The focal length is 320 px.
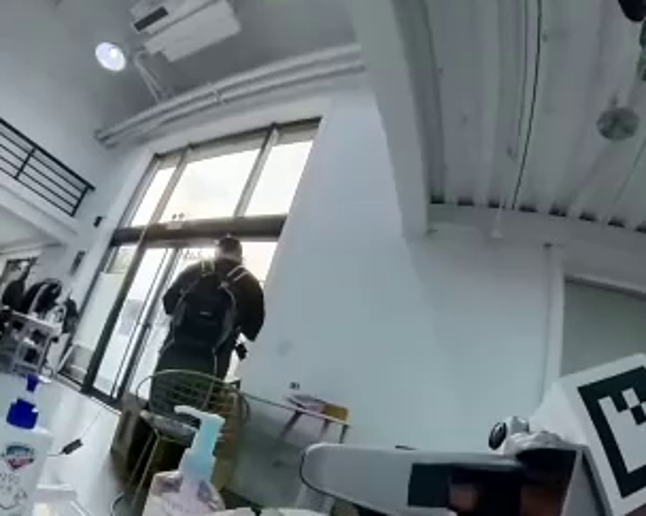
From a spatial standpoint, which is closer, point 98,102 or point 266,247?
point 266,247

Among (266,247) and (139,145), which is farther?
(139,145)

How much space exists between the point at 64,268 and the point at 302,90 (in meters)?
4.57

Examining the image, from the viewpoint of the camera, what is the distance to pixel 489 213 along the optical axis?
2524 millimetres

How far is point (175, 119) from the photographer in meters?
5.11

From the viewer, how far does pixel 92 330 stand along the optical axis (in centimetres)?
383.5

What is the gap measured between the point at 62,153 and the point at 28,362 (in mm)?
3928

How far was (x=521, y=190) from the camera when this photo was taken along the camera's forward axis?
2.29 metres

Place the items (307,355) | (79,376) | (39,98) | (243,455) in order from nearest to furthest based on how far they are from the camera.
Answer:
(243,455) → (307,355) → (79,376) → (39,98)

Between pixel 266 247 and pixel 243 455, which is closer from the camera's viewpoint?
pixel 243 455

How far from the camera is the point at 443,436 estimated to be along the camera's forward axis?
6.111 ft

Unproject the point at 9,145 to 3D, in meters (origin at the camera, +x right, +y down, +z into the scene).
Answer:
(-4.926, -2.292, 3.926)

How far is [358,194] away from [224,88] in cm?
286.6

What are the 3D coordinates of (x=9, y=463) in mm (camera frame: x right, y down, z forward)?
(-282, 170, 163)

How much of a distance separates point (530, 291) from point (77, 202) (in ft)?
22.34

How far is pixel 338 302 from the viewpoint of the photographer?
8.492 feet

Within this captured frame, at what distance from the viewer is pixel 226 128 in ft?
15.97

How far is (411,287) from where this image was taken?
2473 mm

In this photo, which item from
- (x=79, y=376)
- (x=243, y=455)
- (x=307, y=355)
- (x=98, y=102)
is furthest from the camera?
(x=98, y=102)

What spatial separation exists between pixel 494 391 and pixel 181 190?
4713mm

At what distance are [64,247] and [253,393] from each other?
15.888 ft

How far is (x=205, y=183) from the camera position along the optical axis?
4585 mm

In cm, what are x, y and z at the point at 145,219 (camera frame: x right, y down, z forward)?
(-273.4, -72.6, 470.5)
